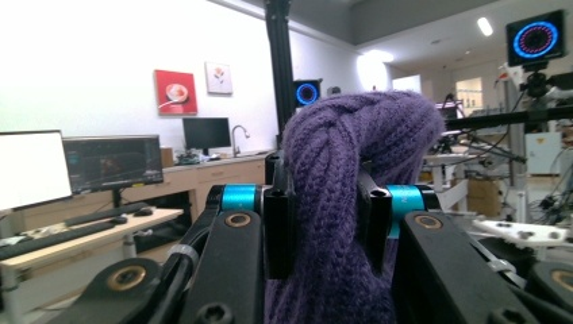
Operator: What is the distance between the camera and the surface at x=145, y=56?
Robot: roughly 3.15 m
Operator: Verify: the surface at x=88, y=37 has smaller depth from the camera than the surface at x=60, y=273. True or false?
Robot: false
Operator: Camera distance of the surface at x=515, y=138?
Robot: roughly 1.83 m
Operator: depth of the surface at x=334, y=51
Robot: roughly 5.69 m
